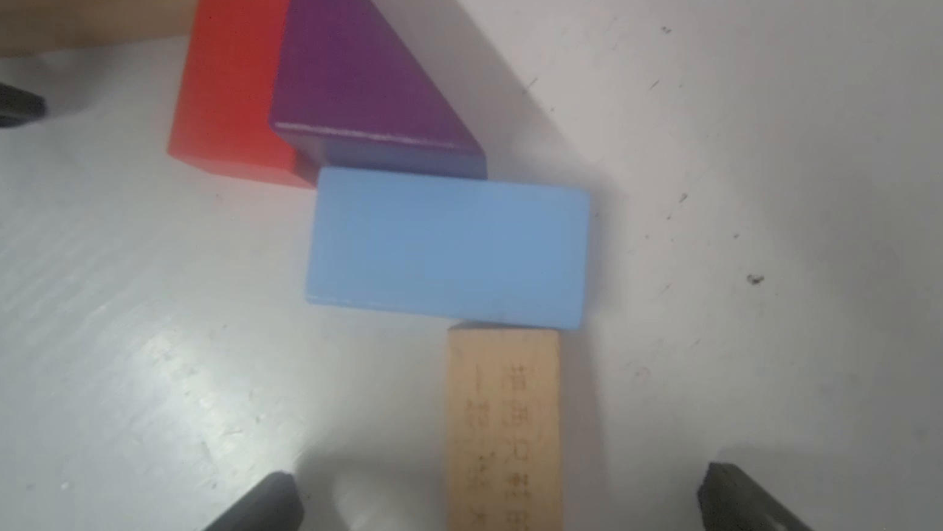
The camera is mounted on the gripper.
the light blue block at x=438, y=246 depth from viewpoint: 8.7 cm
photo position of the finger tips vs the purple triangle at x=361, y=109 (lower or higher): lower
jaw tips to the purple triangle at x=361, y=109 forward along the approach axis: 2.0 cm
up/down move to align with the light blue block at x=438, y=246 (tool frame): up by 4.8 cm
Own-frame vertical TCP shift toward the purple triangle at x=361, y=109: up
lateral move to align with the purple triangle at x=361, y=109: left by 2.2 cm
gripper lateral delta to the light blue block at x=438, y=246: left by 0.8 cm
